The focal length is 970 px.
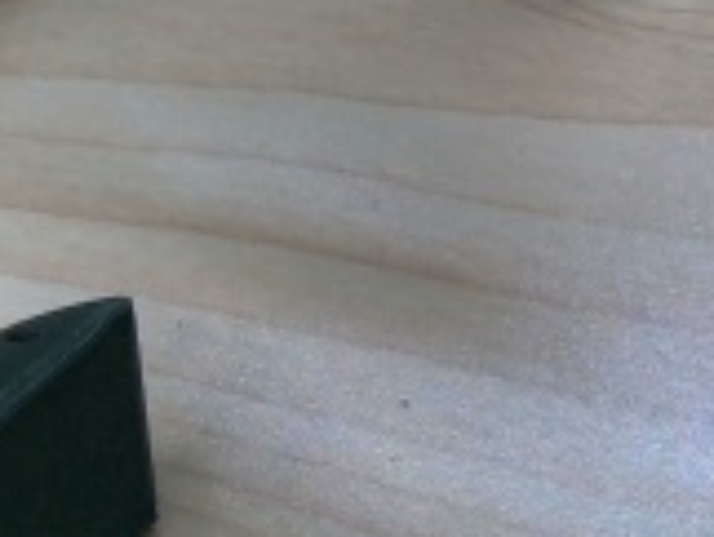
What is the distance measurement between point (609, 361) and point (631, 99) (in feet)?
0.148

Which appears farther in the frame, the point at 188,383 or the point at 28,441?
the point at 188,383

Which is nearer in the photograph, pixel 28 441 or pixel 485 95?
pixel 28 441

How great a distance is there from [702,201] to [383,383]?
0.055m

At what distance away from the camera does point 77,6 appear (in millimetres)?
173

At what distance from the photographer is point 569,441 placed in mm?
126

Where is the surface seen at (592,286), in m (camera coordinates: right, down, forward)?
(0.034, 0.003, 0.136)

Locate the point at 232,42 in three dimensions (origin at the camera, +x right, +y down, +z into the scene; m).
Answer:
(-0.020, -0.038, 0.165)

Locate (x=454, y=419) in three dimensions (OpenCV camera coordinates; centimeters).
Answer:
(1.4, 2.0, 13.0)

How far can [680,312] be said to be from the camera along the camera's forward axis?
0.132 meters

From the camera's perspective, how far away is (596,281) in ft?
0.446

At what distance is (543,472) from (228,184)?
0.065 meters

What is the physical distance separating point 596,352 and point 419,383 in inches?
0.98

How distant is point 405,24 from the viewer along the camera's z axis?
162 mm

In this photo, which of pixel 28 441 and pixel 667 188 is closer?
pixel 28 441

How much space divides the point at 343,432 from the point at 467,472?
0.018 metres

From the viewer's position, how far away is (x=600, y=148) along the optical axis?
0.146m

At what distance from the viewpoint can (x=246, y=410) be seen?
134mm

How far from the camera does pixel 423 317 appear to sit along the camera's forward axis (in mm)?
137

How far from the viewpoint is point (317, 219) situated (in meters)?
0.147
